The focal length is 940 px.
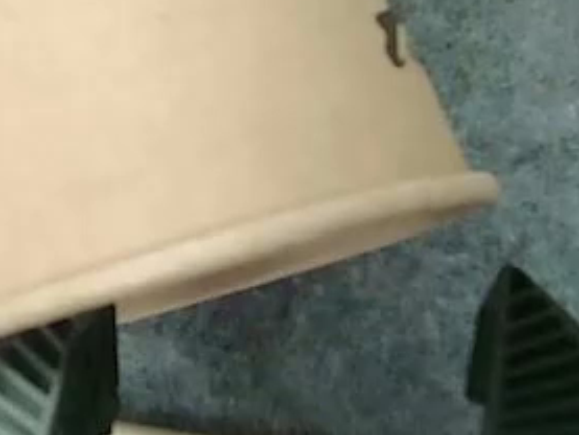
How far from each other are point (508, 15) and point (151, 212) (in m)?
0.100

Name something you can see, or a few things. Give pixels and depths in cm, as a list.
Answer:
- cup [128, 1]: 9.8 cm

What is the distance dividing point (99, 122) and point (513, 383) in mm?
53

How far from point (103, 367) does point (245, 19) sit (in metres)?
0.047

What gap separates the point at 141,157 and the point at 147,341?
3.01 inches

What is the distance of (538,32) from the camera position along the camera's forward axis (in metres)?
0.171

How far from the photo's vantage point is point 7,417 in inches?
3.80

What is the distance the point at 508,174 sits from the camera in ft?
0.559

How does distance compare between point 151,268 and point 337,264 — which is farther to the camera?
point 337,264

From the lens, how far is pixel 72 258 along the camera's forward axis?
9.2cm

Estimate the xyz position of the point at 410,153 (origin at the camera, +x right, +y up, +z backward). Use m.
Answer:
(0.013, 0.007, -0.101)

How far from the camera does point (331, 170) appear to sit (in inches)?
3.75

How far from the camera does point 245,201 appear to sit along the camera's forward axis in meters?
0.092

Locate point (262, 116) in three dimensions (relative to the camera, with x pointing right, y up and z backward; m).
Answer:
(-0.003, 0.010, -0.096)

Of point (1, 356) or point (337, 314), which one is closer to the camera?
point (1, 356)

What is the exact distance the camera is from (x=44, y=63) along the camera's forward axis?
0.098m

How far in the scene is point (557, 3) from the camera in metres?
0.171

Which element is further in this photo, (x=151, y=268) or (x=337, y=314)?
(x=337, y=314)
